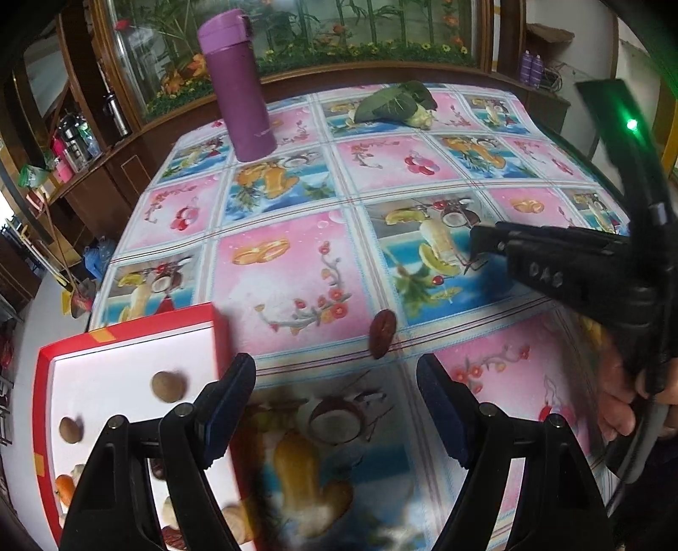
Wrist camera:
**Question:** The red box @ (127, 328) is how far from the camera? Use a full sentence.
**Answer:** The depth of the red box @ (127, 328) is 15.8 cm.

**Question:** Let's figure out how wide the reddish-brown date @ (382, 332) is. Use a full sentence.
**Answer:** The reddish-brown date @ (382, 332) is roughly 1.7 cm across.

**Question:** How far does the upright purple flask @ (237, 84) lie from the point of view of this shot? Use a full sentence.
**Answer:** Along the camera's viewing axis, the upright purple flask @ (237, 84) is 23.3 cm out.

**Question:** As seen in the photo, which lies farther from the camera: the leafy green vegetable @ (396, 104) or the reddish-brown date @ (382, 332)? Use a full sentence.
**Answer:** Comparing how far the leafy green vegetable @ (396, 104) and the reddish-brown date @ (382, 332) are from the camera, the farther is the leafy green vegetable.

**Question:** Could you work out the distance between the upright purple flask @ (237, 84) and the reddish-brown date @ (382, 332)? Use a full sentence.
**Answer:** The real-world distance between the upright purple flask @ (237, 84) and the reddish-brown date @ (382, 332) is approximately 32.3 cm.

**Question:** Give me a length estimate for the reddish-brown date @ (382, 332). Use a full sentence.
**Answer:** The estimated length of the reddish-brown date @ (382, 332) is 3.3 cm.

